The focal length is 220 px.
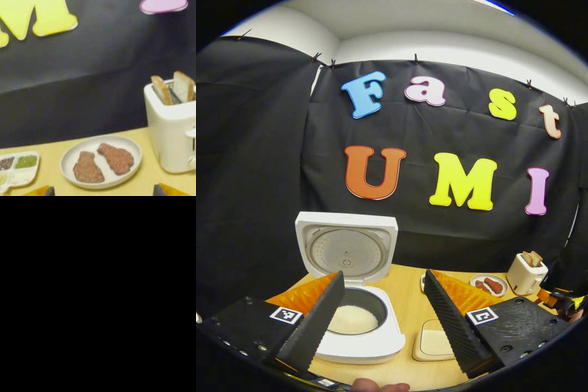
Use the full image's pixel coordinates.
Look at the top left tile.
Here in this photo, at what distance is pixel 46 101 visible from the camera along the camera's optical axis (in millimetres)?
700

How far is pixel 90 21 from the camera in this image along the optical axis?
65.0cm

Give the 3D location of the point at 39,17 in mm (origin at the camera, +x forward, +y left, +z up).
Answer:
(645, 193, 300)

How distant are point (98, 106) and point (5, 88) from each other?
1.066ft

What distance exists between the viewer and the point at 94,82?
2.273 ft

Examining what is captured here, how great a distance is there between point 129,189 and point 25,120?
46.6cm

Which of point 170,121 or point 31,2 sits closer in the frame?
point 170,121

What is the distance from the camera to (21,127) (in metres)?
0.719

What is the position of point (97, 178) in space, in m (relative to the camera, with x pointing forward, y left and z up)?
(0.425, 0.003, -0.193)

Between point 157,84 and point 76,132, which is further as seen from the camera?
point 76,132

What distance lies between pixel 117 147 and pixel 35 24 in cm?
50.3

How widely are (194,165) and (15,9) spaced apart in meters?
0.723

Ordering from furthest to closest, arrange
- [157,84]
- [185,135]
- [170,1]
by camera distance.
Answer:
[170,1]
[157,84]
[185,135]

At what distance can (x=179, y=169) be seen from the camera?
38.7cm

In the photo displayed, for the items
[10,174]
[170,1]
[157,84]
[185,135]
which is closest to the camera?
[185,135]

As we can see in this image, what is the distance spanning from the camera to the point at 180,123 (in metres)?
0.351

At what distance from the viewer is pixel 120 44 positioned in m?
0.665

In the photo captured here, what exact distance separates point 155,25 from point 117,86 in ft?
0.867

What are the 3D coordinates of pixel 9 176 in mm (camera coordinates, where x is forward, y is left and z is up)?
(478, 225, -224)

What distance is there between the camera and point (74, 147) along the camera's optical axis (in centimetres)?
54.8

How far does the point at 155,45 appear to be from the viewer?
672 mm

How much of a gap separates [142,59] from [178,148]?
40.0cm

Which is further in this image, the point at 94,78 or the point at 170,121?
the point at 94,78
